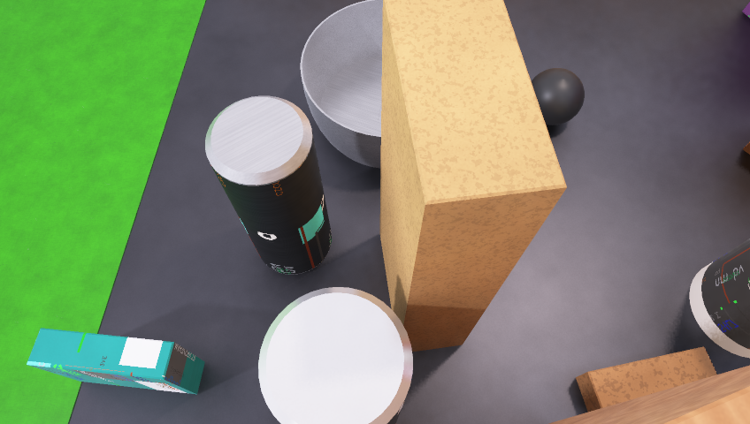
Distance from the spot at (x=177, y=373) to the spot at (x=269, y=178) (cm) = 13.1
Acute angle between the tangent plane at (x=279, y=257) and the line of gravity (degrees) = 0
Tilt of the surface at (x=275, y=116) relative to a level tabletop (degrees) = 0
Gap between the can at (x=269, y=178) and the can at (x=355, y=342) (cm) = 5.4
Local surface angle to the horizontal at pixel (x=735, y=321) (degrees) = 90
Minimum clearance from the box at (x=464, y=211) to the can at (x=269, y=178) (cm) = 3.4
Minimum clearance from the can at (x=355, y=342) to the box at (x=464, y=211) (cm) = 0.8
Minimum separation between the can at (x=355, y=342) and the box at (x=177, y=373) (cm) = 6.2
